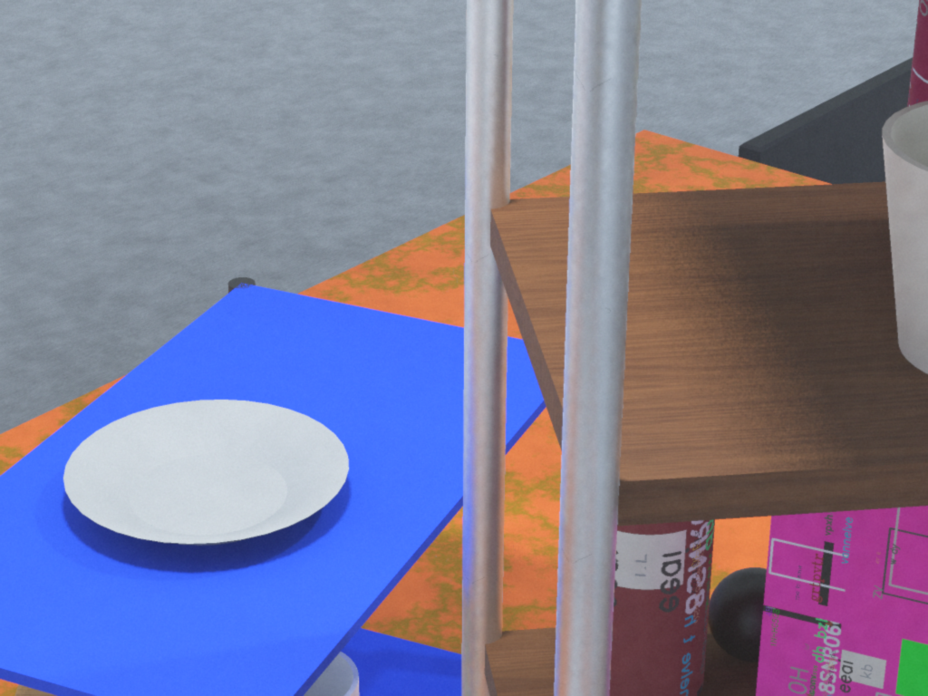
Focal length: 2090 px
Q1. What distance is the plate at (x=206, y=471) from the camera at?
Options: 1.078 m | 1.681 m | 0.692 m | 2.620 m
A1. 1.078 m

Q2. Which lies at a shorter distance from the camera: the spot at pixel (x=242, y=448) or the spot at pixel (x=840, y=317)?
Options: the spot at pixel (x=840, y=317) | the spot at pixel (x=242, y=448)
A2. the spot at pixel (x=840, y=317)

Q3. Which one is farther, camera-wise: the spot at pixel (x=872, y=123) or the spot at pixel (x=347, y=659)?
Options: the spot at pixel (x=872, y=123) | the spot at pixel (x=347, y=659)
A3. the spot at pixel (x=872, y=123)

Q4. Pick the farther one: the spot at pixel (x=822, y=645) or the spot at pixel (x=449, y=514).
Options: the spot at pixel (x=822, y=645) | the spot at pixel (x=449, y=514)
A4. the spot at pixel (x=449, y=514)

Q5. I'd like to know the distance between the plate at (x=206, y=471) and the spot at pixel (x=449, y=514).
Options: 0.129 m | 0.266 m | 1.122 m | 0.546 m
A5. 0.129 m

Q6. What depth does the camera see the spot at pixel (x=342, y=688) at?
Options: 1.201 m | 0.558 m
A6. 1.201 m

